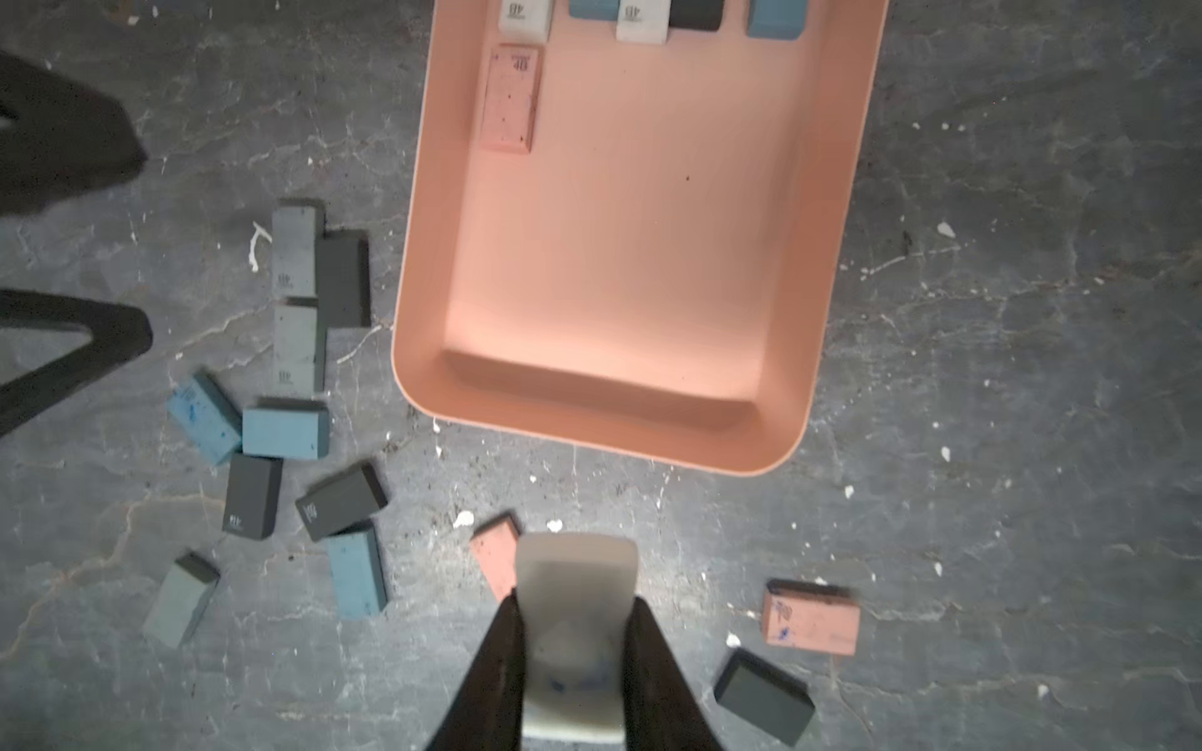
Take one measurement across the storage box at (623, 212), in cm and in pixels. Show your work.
Actual size ≈ 18.9 cm
Endpoints: (413, 185), (840, 241)
Size in the image = √((840 − 413)² + (241 − 185)²) = 431 px
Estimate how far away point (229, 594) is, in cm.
25.2
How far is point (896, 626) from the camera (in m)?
0.226
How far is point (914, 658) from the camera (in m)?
0.226
